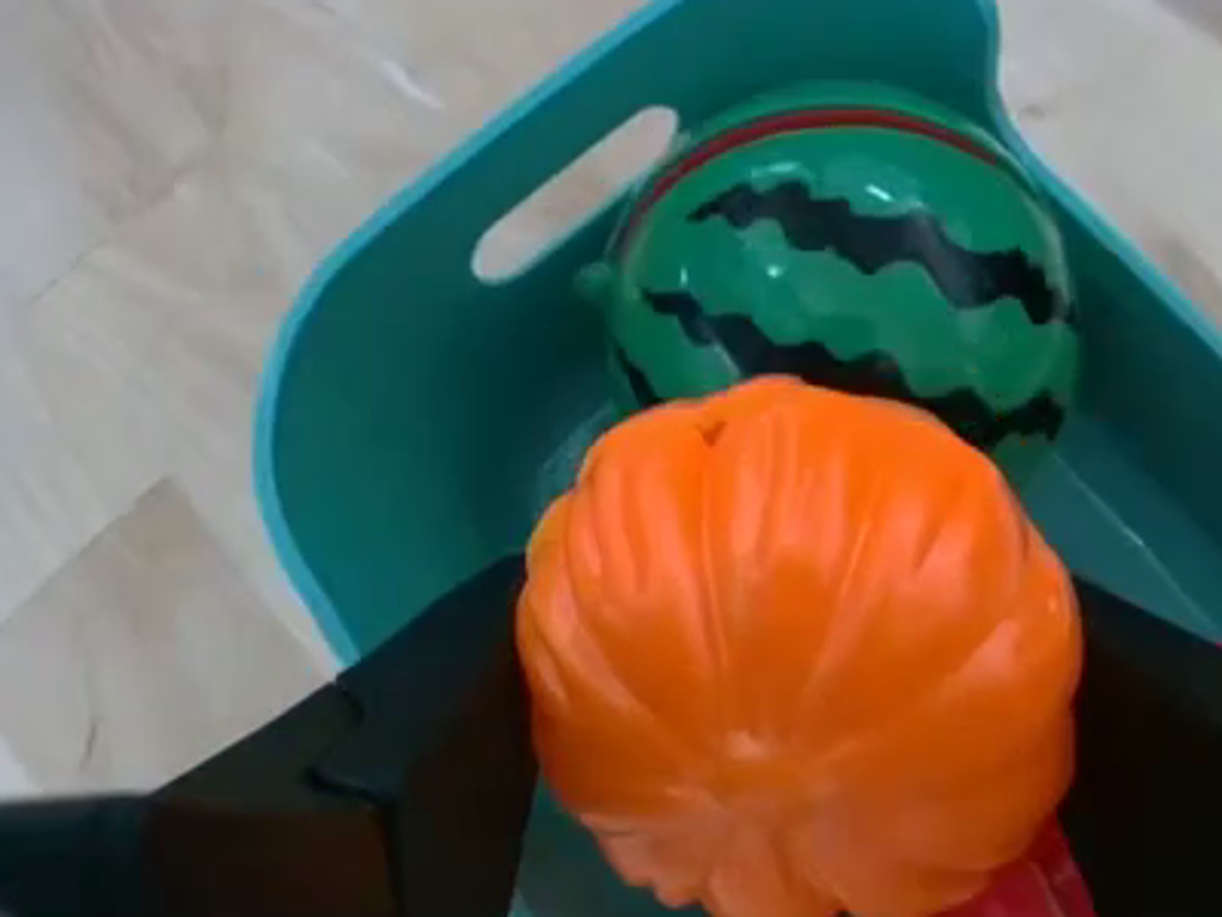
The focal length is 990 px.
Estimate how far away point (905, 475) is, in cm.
7.8
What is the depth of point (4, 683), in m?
0.17
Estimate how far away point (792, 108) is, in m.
0.12
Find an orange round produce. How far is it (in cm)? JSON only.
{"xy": [801, 637], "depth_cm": 7.2}
